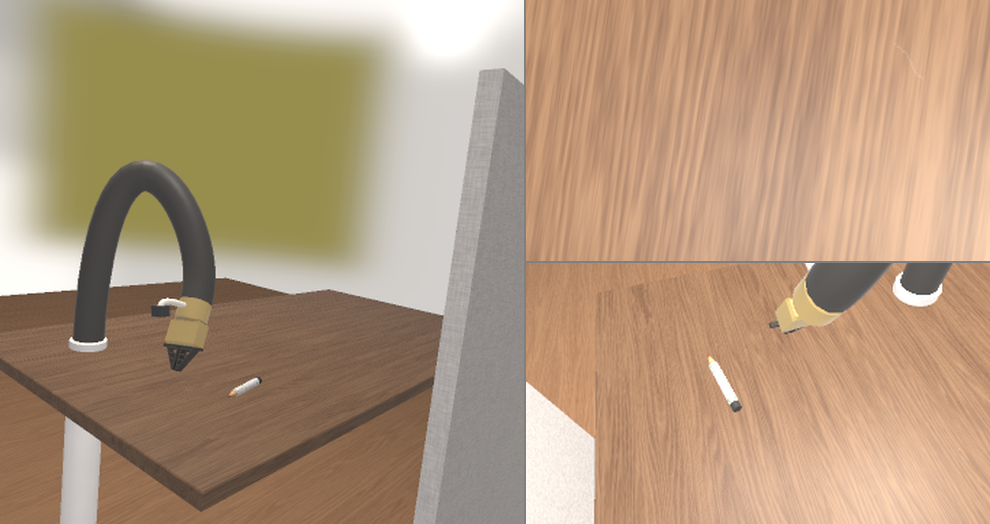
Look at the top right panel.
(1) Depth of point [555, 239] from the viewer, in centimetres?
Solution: 14.9
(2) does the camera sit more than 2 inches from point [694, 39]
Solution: Yes
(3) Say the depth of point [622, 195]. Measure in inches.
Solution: 5.8
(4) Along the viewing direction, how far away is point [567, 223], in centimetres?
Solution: 14.9
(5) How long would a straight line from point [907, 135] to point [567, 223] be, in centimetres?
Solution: 10.8
